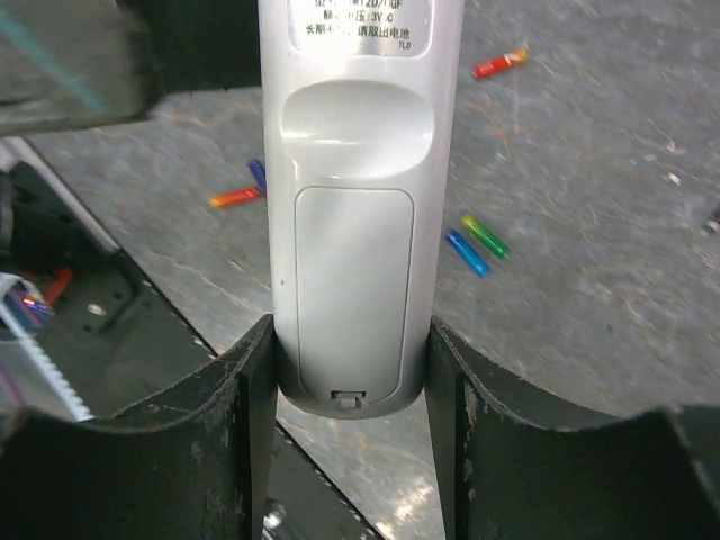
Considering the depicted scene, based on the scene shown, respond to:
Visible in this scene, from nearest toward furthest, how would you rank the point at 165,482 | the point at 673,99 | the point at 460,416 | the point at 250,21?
1. the point at 165,482
2. the point at 460,416
3. the point at 250,21
4. the point at 673,99

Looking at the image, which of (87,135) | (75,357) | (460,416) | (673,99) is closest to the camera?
(460,416)

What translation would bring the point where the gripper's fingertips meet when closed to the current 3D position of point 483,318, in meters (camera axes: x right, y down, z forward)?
(0.099, 0.019, 0.191)

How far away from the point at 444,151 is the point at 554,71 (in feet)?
1.070

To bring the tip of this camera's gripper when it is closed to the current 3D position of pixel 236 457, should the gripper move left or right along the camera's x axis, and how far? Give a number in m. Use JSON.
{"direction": "left", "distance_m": 0.021}

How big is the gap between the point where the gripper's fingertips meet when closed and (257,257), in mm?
250

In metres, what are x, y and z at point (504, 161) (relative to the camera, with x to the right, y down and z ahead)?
(0.119, -0.089, 0.357)

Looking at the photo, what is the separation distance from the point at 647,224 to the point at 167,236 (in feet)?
1.314

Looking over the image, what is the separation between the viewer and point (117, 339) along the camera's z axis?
0.389 m

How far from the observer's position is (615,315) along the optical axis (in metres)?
0.324

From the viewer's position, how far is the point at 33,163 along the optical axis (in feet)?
1.433

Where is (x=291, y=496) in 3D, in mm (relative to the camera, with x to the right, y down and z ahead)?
(-52, 177, 343)

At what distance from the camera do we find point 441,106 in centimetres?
9.7

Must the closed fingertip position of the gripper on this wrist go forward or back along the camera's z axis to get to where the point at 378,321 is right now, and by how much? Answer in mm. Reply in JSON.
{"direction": "back", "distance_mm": 36}

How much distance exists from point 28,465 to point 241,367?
6.3cm

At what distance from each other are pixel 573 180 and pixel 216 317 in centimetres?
31.5

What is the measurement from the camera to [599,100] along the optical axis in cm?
35.2

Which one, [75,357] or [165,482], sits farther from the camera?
[75,357]

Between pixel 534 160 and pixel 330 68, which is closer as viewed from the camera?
pixel 330 68

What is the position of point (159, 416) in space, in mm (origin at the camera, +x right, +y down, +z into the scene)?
(-32, 23, 70)

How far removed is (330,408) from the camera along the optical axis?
123 mm

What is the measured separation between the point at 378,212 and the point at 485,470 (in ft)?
0.189

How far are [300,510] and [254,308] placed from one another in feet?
0.537

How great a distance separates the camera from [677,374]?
12.25 inches

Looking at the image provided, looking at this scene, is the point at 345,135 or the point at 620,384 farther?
the point at 620,384

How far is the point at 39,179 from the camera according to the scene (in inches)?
16.88

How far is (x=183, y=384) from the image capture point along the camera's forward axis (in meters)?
0.090
